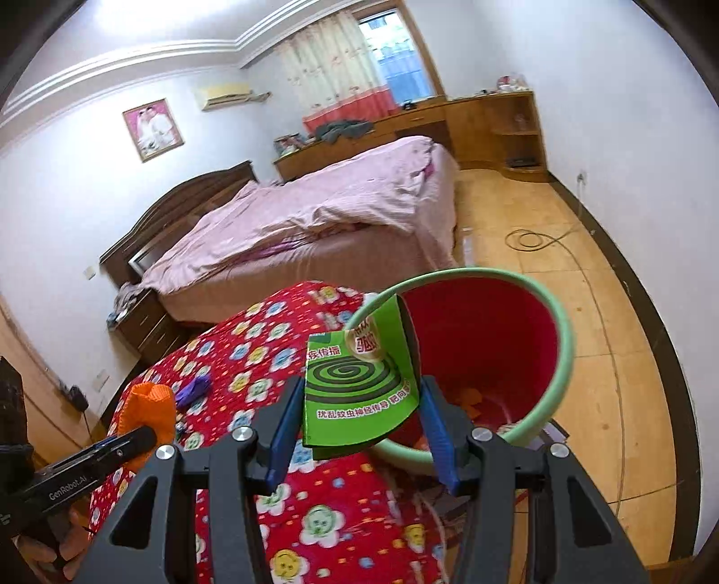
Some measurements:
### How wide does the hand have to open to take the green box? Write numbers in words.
Five centimetres

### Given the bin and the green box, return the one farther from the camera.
The bin

